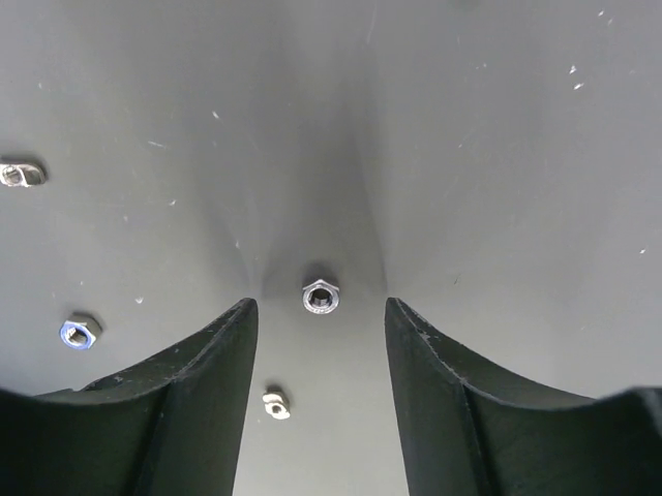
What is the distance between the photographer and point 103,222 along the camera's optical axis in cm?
14.4

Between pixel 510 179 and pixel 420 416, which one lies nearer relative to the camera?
pixel 420 416

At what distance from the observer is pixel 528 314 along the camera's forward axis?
0.158 meters

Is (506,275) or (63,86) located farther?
(506,275)

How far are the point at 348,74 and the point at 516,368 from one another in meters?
0.135

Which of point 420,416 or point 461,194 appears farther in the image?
point 461,194

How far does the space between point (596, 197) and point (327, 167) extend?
0.301 feet

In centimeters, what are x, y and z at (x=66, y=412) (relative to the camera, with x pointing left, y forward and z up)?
(2.8, 4.2, -1.7)

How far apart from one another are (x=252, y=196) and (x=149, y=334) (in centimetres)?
7.6

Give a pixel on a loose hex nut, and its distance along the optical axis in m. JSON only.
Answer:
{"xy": [320, 296], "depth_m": 0.156}

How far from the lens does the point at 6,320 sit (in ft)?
0.540

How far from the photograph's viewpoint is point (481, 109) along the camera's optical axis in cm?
12.4

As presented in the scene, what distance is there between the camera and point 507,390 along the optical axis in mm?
69

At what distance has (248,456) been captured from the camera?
198mm

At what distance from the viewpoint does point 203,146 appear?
0.432 ft

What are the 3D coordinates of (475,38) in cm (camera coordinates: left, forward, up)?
(-4.2, 11.6, 6.1)

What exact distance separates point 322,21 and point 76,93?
3.13 inches

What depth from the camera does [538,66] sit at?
4.68 inches
